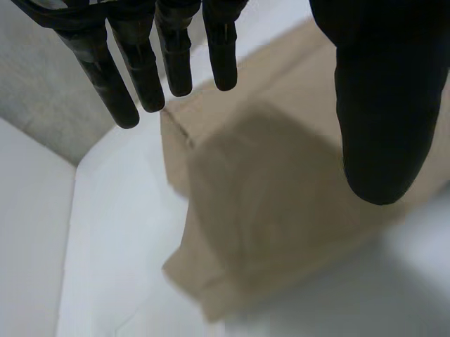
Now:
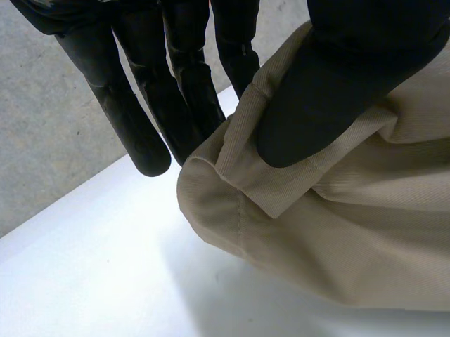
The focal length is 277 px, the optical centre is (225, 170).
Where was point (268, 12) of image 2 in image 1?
out of view
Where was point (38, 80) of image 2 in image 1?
out of view
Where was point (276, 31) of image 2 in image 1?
out of view
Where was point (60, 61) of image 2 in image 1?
out of view
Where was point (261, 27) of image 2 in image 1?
out of view
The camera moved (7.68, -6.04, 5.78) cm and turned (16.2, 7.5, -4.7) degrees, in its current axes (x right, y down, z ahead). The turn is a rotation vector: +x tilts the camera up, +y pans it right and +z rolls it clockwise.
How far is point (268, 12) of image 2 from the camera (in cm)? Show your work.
Same point in image 1: out of view, so can't triangulate
Estimated depth: about 74.1 cm
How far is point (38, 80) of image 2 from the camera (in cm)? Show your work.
Same point in image 1: out of view, so can't triangulate
Estimated depth: about 55.1 cm
